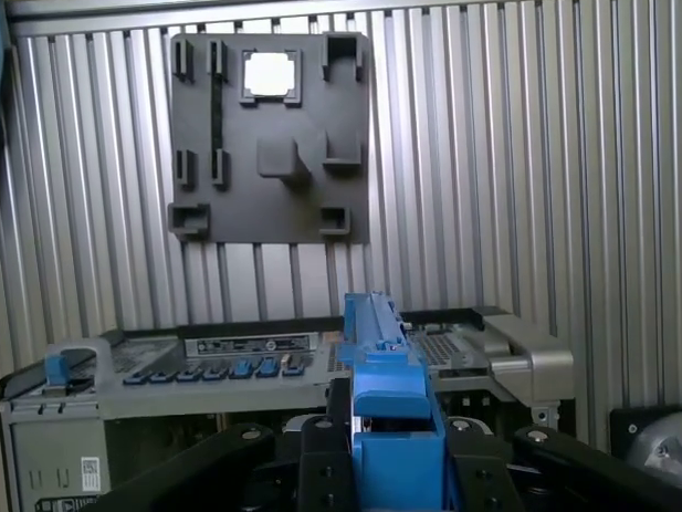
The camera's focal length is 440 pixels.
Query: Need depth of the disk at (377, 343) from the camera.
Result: approximately 144 mm
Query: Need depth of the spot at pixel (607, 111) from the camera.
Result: approximately 465 mm
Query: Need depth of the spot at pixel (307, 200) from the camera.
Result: approximately 463 mm
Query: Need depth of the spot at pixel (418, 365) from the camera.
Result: approximately 122 mm
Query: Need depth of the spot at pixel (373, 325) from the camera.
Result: approximately 171 mm
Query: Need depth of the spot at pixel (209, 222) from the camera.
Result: approximately 460 mm
